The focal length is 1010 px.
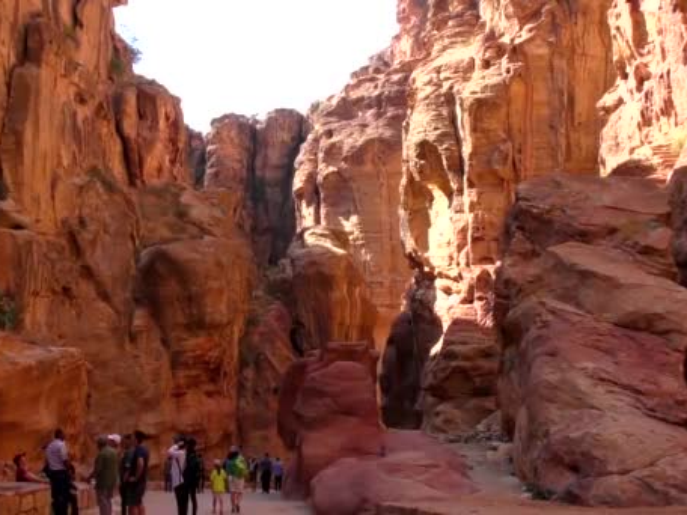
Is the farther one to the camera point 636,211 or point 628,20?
point 628,20

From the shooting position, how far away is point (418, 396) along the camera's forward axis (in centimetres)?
4491

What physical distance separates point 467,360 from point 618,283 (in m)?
19.2

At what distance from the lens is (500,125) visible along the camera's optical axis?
44895 mm

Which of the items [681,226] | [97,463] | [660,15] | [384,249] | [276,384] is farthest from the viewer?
[384,249]

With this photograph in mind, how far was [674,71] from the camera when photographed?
1015 inches

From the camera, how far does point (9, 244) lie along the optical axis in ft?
88.8

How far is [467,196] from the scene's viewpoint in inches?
1827

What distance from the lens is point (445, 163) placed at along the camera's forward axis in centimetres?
4766

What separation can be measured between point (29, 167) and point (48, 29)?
4734 mm

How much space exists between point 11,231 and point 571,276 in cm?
1606

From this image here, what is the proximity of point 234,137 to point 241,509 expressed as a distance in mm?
56417

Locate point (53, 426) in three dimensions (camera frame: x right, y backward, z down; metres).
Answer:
(-7.04, -24.37, 4.11)

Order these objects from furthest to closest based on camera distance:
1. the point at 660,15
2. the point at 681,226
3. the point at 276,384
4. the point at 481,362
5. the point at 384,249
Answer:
the point at 384,249 → the point at 276,384 → the point at 481,362 → the point at 660,15 → the point at 681,226

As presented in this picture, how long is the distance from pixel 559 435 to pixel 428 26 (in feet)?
153

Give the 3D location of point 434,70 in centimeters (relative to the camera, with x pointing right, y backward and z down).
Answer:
(449, -5021, -925)

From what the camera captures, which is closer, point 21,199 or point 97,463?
point 97,463

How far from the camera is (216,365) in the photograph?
38.3m

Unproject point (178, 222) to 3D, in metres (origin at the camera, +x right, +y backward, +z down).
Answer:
(-6.44, -39.37, -1.38)

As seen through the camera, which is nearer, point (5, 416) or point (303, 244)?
point (5, 416)

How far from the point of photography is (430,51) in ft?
180

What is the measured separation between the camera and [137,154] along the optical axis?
4083 cm

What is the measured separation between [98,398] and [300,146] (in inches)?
1722
